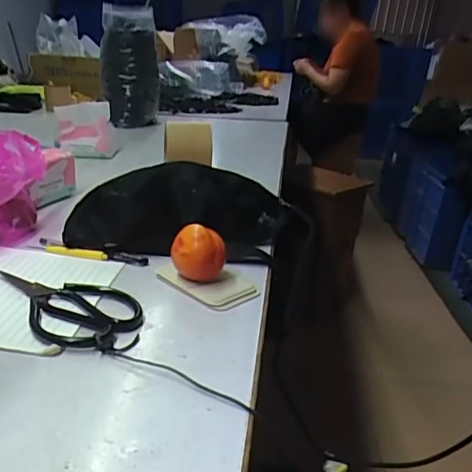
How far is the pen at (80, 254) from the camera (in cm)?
58.1
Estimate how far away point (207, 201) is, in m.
0.561
